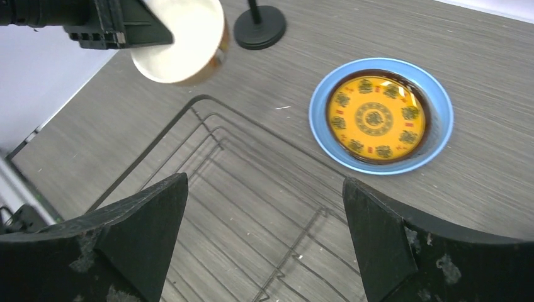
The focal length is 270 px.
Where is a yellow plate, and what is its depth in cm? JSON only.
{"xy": [377, 107], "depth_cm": 41.2}
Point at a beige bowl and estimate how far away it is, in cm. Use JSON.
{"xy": [182, 63], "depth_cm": 32.1}
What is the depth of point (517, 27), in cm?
43.9
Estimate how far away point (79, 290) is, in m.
0.067
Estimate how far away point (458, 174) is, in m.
0.367
